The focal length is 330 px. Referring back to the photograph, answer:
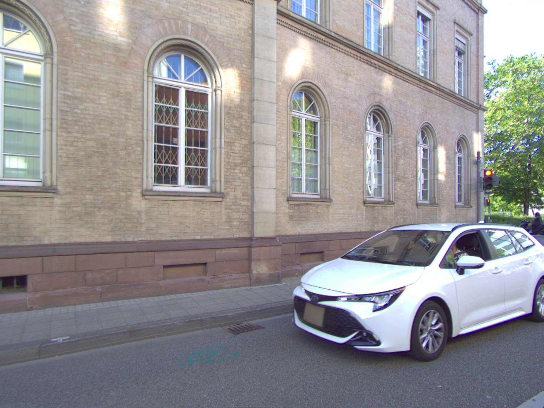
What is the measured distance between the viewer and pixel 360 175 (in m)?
9.82

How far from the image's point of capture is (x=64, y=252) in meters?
5.13

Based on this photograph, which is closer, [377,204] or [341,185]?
[341,185]

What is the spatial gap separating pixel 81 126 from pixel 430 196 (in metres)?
11.6

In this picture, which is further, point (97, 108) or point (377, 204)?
point (377, 204)

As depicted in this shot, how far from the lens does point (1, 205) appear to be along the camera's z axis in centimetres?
477

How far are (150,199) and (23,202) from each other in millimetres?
1892

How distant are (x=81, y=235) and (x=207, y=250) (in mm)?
2200

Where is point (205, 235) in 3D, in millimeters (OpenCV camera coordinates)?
(-1298, 594, 6471)

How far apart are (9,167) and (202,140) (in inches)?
133

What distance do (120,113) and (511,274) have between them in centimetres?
643

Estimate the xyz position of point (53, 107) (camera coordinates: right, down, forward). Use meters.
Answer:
(-3.47, -1.47, 5.17)

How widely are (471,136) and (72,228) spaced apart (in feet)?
51.1

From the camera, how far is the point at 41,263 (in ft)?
16.3

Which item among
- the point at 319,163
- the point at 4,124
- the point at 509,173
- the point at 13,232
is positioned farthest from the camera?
the point at 509,173

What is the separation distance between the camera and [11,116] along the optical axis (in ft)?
17.6

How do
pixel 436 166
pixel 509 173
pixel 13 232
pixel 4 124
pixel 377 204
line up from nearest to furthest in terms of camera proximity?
pixel 13 232 < pixel 4 124 < pixel 377 204 < pixel 436 166 < pixel 509 173

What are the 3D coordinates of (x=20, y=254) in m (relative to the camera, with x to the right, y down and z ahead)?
(-3.79, 0.73, 4.84)

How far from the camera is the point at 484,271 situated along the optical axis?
4.37 meters

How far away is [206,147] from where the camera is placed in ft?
21.9

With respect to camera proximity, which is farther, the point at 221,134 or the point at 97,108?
the point at 221,134

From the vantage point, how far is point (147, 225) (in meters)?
5.88

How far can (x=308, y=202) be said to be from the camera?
27.5 feet
